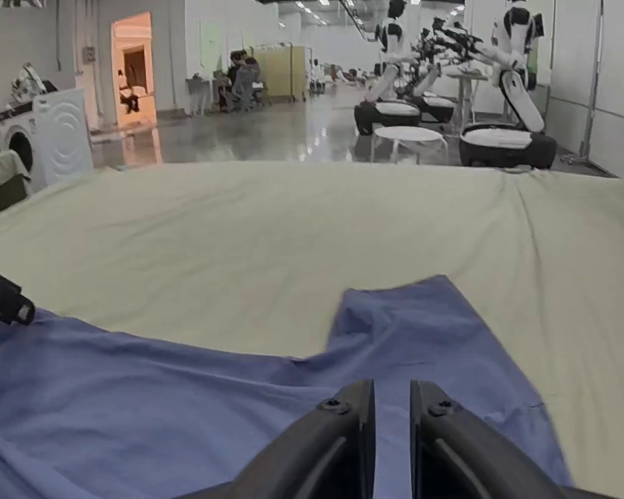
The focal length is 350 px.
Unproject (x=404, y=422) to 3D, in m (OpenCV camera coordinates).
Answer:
(0.067, 0.136, 0.250)

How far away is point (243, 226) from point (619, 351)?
1.908 ft

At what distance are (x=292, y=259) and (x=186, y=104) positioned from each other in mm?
7330

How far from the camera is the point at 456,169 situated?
909 mm

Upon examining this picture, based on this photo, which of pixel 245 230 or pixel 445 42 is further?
pixel 445 42

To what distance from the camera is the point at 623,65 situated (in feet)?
5.82

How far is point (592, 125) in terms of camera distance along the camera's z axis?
94.27 inches

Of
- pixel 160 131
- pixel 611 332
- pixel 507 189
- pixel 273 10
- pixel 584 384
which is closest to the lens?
pixel 584 384

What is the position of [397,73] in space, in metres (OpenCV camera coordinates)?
(0.862, -1.922, 3.463)

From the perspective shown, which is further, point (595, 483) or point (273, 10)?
point (273, 10)

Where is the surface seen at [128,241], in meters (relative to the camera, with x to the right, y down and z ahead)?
(-0.330, -0.012, 0.592)

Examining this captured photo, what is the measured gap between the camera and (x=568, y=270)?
1.351ft

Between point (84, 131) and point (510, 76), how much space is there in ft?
10.85

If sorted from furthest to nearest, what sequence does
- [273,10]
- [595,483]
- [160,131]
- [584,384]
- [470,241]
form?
[273,10], [160,131], [470,241], [584,384], [595,483]

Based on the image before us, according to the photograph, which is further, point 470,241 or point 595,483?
point 470,241

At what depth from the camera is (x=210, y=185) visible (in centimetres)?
86.0

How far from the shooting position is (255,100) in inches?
286.57

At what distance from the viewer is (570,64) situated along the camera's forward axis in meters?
2.63

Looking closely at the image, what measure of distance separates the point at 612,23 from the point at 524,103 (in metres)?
1.32

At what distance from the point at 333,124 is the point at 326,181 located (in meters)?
4.28

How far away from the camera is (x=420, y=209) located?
25.41 inches

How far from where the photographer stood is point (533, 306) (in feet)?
1.16

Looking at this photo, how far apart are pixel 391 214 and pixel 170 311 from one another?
1.334ft
